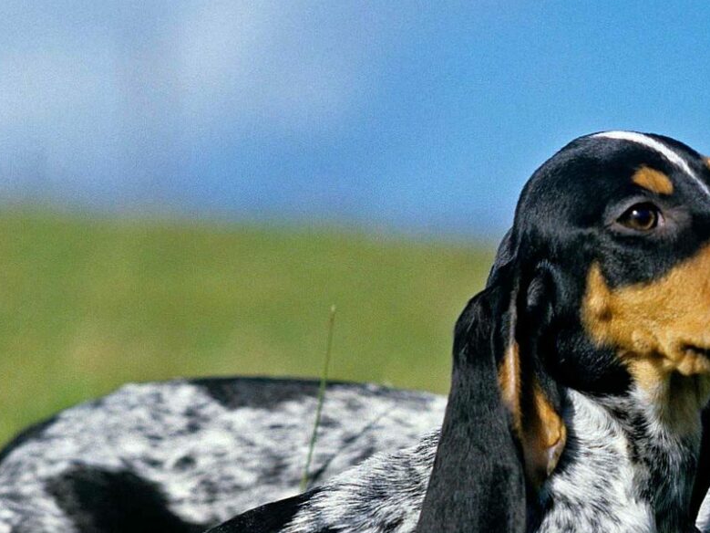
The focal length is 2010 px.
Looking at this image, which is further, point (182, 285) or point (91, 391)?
point (182, 285)

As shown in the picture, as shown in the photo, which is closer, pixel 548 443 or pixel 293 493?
pixel 548 443

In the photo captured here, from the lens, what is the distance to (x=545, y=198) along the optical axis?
4.08 m

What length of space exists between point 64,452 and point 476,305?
2204 mm

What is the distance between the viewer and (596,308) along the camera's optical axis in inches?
156

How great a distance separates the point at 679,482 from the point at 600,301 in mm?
419

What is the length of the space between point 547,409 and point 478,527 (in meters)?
0.30

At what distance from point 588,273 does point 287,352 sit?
10862mm

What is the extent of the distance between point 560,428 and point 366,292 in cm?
1619

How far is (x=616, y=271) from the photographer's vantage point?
394 centimetres

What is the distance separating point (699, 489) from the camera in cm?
414

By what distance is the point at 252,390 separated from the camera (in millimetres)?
6049

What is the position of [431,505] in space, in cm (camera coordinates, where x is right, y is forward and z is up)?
(15, 391, -46)

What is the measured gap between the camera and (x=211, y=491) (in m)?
5.71

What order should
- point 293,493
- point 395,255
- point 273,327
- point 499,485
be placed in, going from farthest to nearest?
point 395,255 → point 273,327 → point 293,493 → point 499,485

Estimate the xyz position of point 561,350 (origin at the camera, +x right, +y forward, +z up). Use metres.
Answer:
(0.41, 4.00, -0.17)

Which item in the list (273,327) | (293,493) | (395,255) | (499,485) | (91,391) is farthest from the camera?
(395,255)

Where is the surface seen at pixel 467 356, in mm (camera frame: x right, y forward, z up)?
(219, 3935, -175)

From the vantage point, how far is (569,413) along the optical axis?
4030 millimetres

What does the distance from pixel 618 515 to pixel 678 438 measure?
8.8 inches

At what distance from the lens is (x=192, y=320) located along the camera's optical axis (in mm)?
17811

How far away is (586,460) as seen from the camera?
13.1ft

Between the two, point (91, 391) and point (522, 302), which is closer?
point (522, 302)
